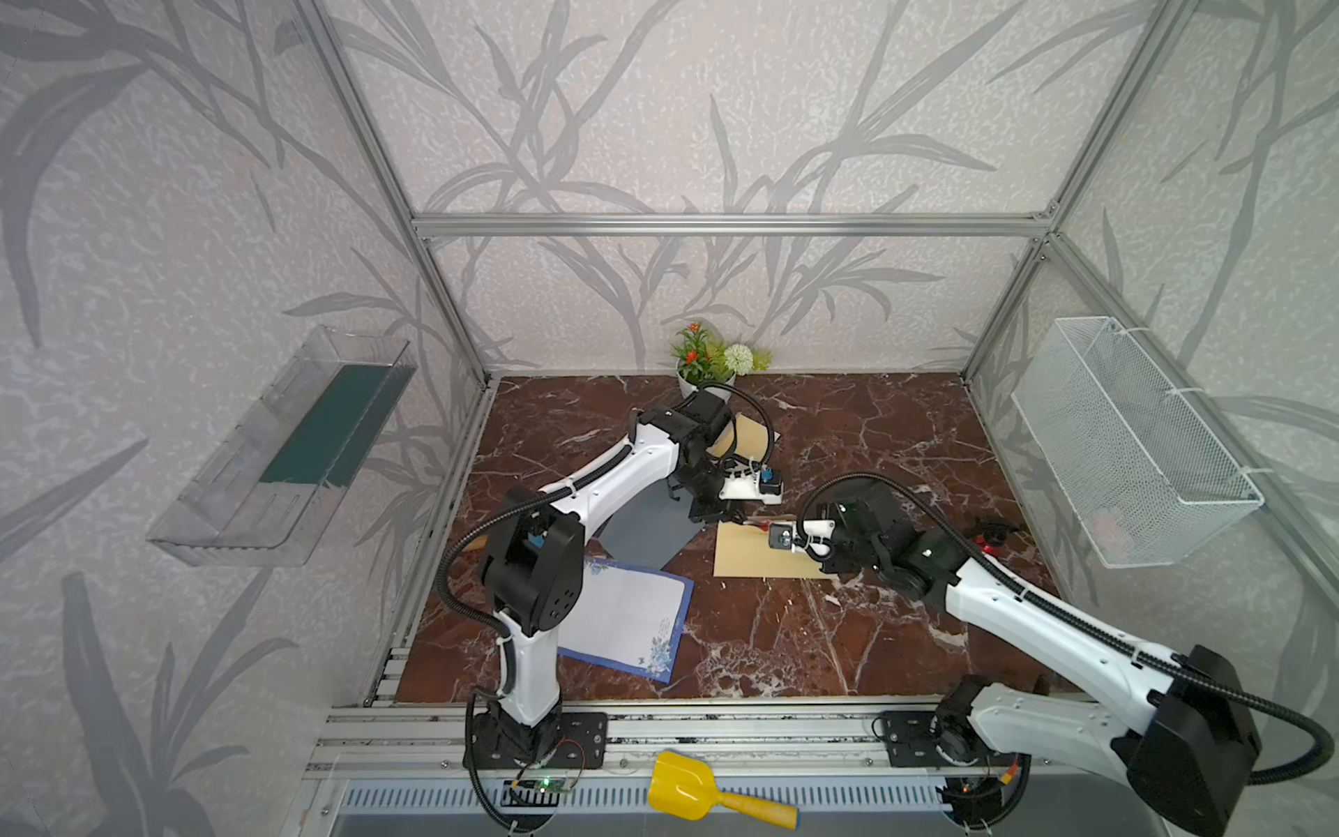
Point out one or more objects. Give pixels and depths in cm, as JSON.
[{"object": "blue floral letter paper", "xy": [632, 619], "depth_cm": 85.9}, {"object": "artificial flower plant", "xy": [698, 354], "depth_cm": 104.4}]
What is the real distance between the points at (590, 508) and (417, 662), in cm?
54.8
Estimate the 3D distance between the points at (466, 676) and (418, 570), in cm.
25.7
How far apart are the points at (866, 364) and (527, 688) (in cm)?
101.0
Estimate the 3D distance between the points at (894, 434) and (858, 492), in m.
0.549
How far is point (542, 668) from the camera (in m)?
0.637
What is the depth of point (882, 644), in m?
0.846
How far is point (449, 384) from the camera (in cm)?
114.4
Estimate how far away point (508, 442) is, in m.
1.108
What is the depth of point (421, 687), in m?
0.803
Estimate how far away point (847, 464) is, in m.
1.070
